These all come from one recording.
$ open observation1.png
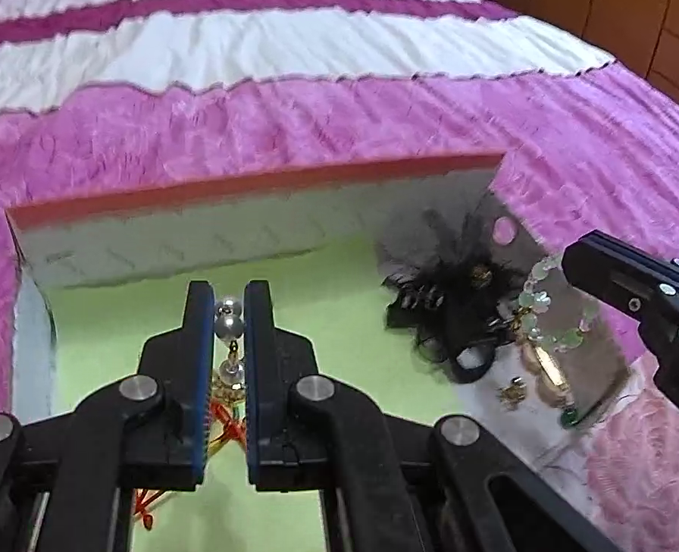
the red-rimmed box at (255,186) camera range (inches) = 8.2
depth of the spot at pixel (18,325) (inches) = 6.5
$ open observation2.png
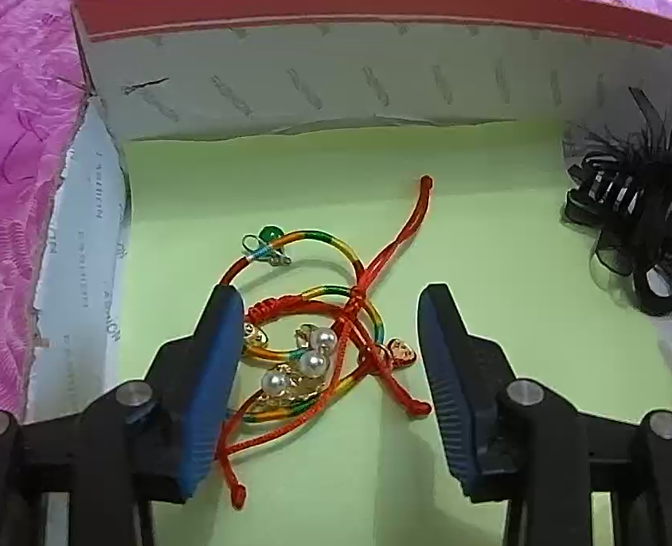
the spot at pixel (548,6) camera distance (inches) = 5.6
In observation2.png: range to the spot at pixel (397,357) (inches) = 6.0
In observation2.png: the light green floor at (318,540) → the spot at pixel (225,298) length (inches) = 2.9
